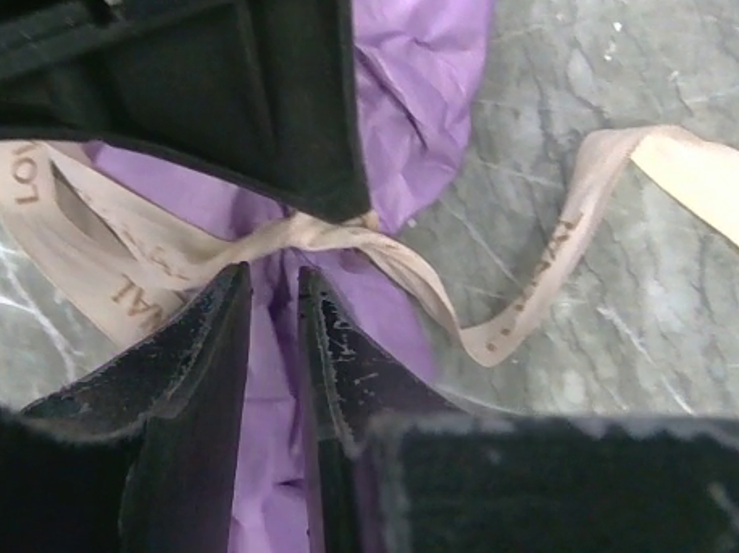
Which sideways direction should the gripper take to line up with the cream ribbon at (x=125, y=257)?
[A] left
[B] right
A
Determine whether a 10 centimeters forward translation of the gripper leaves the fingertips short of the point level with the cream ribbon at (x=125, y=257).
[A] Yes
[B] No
B
